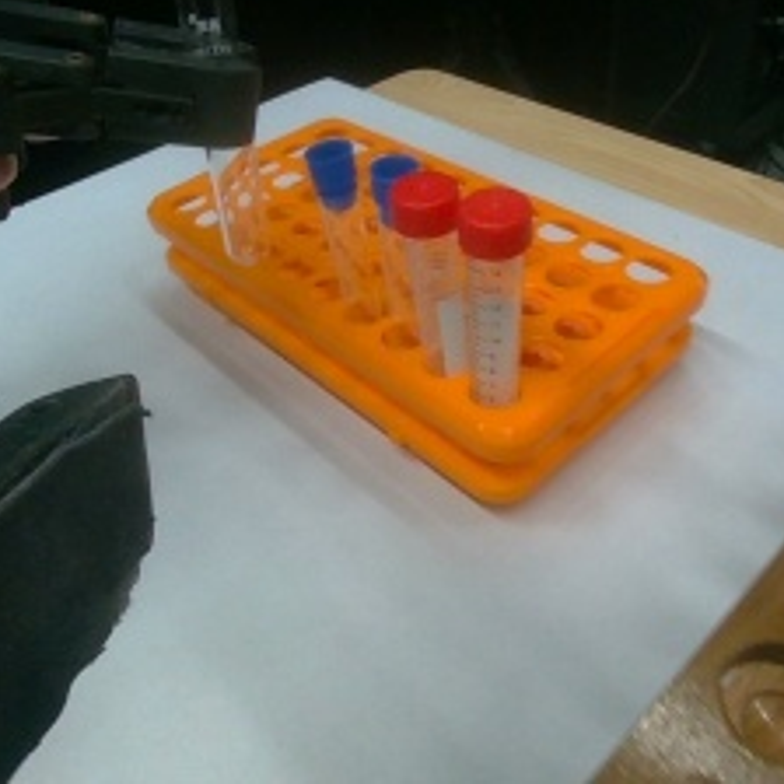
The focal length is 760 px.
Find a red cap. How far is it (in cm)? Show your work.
Location: (495, 232)
Opposite edges: (460, 222), (530, 222)
Apparent span = 530 - 460 = 70 px
Physical span: about 1.9 cm
Distance = focal length * physical span / apparent span = 760 * 1.9 / 70 = 20.6 cm
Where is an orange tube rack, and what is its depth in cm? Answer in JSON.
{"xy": [614, 292], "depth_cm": 29.5}
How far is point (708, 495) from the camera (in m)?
0.276
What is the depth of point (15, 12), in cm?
20.5
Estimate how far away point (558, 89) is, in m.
1.545
